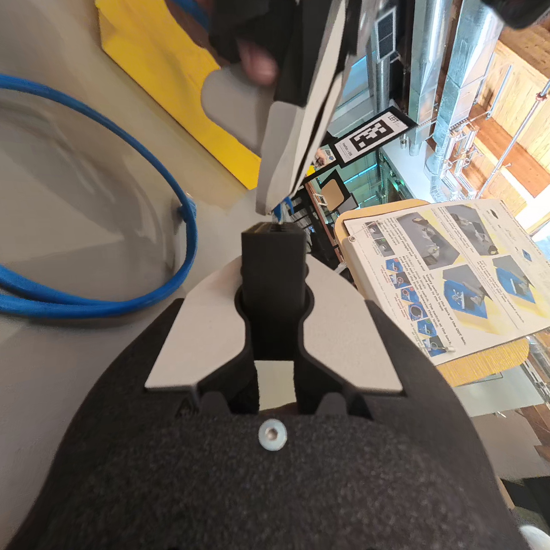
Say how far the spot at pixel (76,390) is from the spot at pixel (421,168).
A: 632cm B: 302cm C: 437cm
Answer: A
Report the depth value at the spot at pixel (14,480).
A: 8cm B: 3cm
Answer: A
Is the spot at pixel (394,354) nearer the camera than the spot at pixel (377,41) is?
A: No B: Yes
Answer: B
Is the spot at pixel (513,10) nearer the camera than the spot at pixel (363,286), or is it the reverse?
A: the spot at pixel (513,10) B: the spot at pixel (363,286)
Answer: A
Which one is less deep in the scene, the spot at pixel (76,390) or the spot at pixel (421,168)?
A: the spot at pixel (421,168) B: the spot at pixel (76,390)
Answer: B
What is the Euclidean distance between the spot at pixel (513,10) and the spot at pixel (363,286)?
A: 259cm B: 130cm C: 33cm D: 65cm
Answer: C
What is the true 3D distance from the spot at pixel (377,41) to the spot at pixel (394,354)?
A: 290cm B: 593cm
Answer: B
